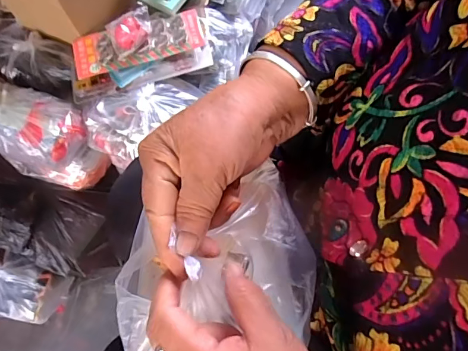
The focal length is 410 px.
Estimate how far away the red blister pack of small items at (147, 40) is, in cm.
55.9
